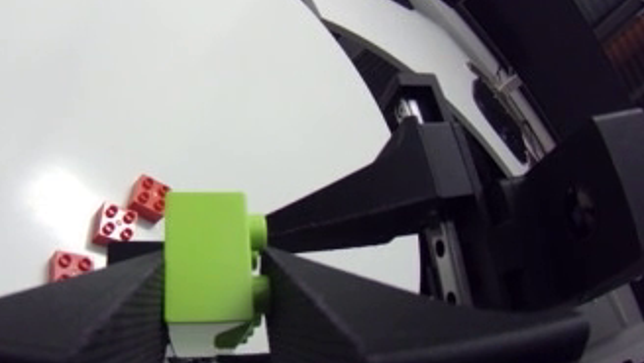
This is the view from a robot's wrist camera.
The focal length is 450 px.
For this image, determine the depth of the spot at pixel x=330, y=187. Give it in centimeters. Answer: Roughly 14.2 centimeters from the viewpoint.
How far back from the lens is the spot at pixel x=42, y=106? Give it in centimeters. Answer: Close to 34.2 centimeters.
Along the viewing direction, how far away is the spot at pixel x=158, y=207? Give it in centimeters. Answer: The spot at pixel x=158, y=207 sits about 36.6 centimeters away.
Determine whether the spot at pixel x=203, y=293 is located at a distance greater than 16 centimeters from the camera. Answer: no
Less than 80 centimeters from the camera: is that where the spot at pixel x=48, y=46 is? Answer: yes
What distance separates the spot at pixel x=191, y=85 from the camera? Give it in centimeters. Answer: Maybe 50.0 centimeters.
